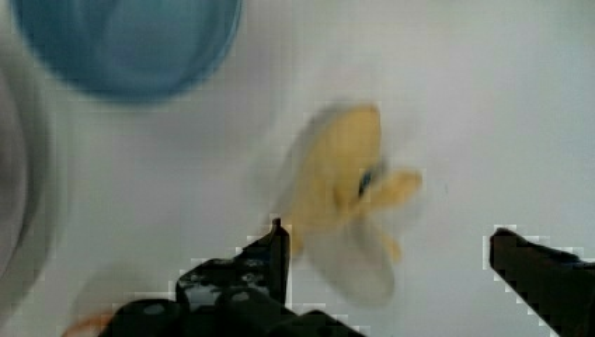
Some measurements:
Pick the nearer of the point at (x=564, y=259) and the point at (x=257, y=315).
The point at (x=257, y=315) is nearer.
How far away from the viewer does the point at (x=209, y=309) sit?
I'd say 4.1 inches.
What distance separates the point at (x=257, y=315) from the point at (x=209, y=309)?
I'd say 0.6 inches.
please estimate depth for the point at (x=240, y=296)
Close to 4.0 inches.
